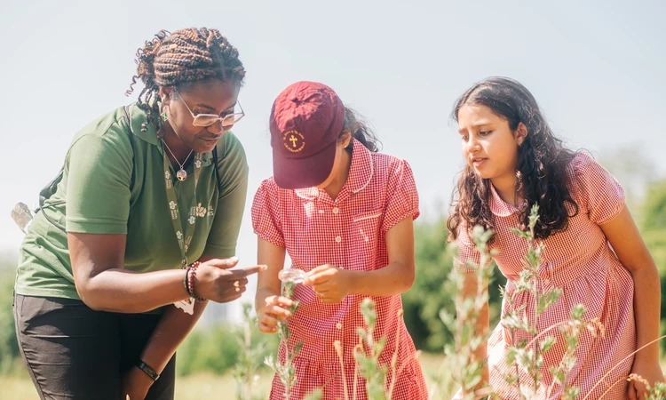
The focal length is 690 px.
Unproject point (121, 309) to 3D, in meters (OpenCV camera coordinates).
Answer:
(-0.89, 0.46, 2.93)

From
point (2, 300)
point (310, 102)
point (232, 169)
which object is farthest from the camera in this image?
point (2, 300)

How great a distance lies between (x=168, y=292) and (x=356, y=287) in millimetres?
755

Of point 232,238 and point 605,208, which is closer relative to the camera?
point 605,208

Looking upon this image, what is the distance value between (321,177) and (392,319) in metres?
0.76

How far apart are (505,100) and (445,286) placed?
169 cm

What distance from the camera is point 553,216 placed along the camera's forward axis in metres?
3.11

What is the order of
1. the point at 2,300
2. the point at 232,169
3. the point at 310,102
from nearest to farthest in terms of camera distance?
the point at 310,102 → the point at 232,169 → the point at 2,300

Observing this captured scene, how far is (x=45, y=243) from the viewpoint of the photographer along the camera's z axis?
10.7 feet

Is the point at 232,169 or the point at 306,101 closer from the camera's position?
the point at 306,101

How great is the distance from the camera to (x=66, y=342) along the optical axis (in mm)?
3070

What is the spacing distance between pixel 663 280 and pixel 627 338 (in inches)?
479

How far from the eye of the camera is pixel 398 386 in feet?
10.1

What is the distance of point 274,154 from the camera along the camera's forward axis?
305 centimetres

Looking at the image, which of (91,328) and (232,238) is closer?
(91,328)

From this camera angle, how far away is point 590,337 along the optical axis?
124 inches

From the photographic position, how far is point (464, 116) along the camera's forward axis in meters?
3.27

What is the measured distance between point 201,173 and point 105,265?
2.34ft

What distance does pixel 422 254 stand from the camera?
18406 mm

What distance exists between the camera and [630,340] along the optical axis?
124 inches

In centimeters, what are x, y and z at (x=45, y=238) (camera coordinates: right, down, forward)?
(-135, 18, 327)

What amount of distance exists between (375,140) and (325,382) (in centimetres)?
122

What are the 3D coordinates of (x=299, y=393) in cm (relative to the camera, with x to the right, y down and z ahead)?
(-15, 85, 306)
